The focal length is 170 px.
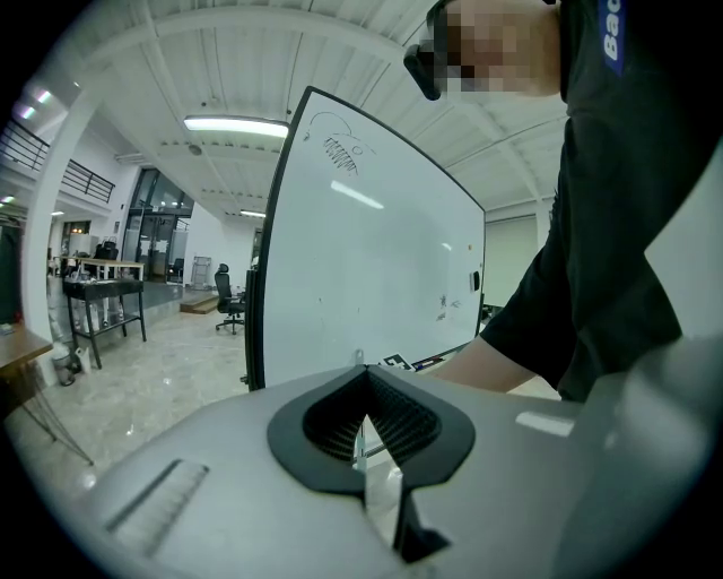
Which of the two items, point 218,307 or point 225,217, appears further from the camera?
point 225,217

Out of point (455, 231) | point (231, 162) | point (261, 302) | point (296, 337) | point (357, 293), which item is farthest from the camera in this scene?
point (231, 162)

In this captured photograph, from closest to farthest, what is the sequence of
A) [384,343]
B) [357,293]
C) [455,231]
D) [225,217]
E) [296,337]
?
[296,337], [357,293], [384,343], [455,231], [225,217]

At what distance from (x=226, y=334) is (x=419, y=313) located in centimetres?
319.6

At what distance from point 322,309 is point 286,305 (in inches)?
3.53

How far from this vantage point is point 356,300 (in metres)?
0.471

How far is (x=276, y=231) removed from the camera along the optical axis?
0.345 m

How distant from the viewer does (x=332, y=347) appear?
1.447ft

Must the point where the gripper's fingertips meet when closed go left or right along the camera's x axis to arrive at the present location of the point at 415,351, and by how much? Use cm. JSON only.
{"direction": "right", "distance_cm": 19.2}

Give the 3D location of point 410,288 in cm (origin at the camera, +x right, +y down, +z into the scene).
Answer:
(16.3, 1.7, 58.8)

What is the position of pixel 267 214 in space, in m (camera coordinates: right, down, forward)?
(-0.213, -0.153, 0.331)

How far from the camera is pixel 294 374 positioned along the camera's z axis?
38.8cm

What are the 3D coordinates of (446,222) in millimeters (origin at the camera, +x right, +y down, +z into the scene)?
(371, -278, 703)

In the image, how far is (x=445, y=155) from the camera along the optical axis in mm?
1844

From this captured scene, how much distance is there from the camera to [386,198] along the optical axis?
0.504 meters

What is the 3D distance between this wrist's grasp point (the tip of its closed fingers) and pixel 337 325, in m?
0.348

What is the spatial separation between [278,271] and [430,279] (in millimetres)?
545

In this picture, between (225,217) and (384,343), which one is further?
(225,217)

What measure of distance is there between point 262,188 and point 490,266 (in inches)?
196.48

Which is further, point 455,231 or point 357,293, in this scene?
point 455,231

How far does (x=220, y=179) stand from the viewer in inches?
98.44

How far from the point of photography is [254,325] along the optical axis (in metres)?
0.332

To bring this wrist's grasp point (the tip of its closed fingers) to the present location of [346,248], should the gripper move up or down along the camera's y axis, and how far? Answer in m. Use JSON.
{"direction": "up", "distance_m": 0.147}

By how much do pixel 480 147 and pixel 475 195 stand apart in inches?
50.27

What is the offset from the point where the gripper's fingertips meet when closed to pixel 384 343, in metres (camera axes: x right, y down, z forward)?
(0.059, 0.140, 0.429)

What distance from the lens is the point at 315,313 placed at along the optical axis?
16.17 inches

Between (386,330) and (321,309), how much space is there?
23.6cm
